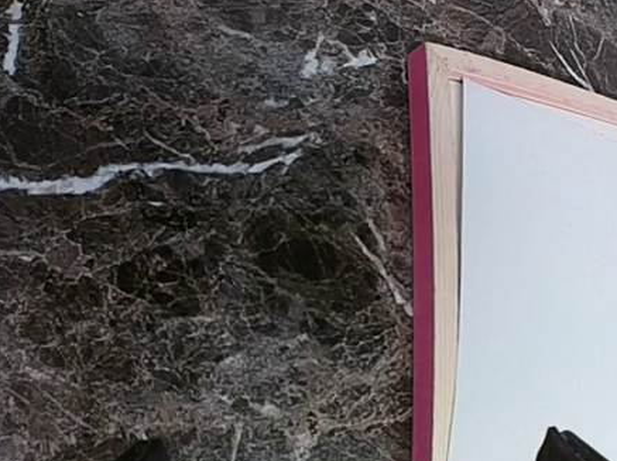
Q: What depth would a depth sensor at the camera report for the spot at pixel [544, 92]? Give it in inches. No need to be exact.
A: 10
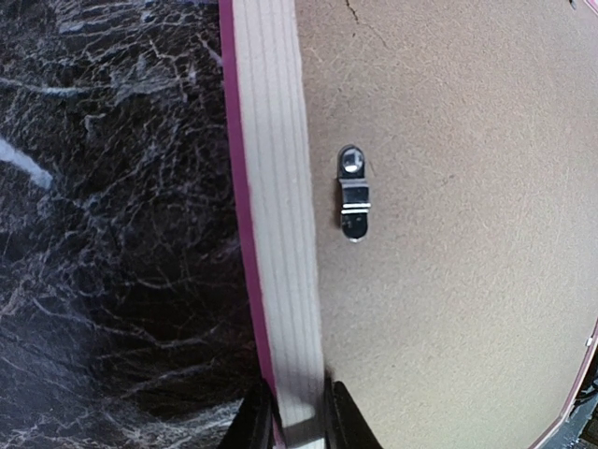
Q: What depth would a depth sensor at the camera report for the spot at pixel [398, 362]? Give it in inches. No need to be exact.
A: 4
